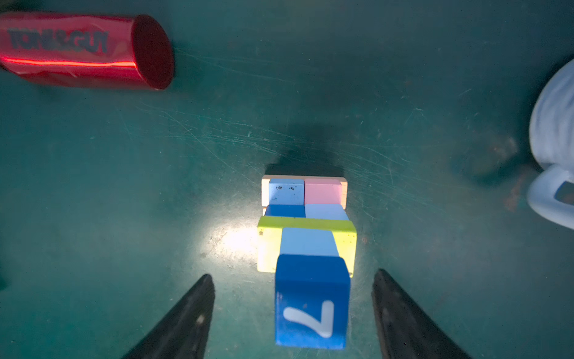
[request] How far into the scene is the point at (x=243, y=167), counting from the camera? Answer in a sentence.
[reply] The z-distance from the camera to the point at (x=243, y=167) is 7.6 inches.
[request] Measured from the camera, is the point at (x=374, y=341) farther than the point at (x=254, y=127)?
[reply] yep
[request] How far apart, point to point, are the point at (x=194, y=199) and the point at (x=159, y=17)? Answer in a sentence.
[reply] A string stretched from the point at (x=194, y=199) to the point at (x=159, y=17) would measure 6.0 inches.
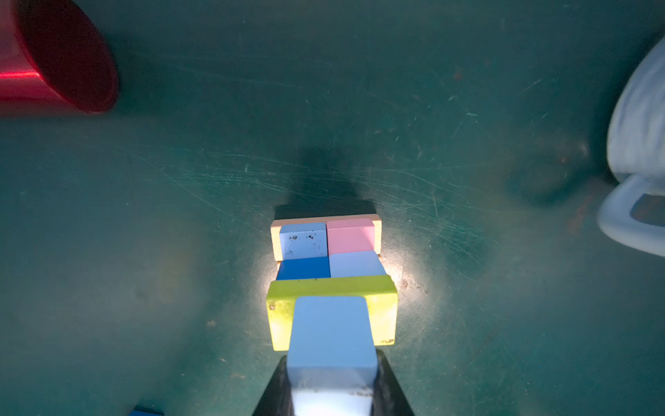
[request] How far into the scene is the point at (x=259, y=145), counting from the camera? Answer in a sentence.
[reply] The z-distance from the camera to the point at (x=259, y=145) is 6.0 inches.
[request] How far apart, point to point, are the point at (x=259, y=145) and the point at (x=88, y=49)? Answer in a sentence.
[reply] A string stretched from the point at (x=259, y=145) to the point at (x=88, y=49) would measure 3.5 inches.
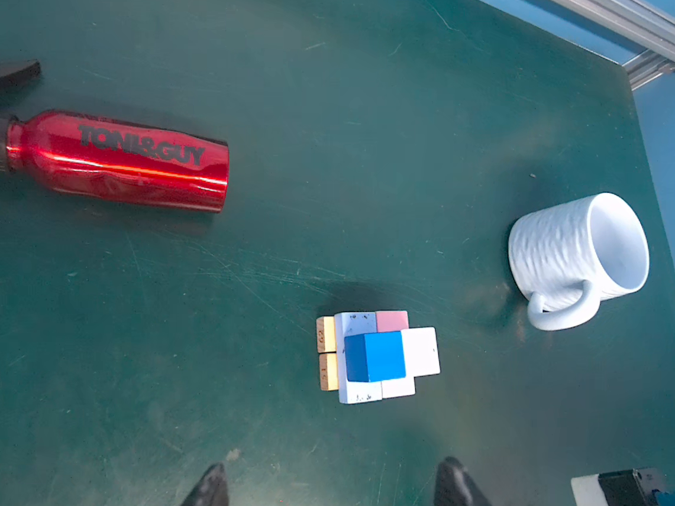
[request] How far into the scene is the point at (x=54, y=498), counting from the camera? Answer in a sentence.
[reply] The z-distance from the camera to the point at (x=54, y=498) is 8.6 inches.
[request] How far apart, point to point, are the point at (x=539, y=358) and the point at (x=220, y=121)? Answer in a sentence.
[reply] A string stretched from the point at (x=539, y=358) to the point at (x=220, y=121) would measure 14.6 inches.
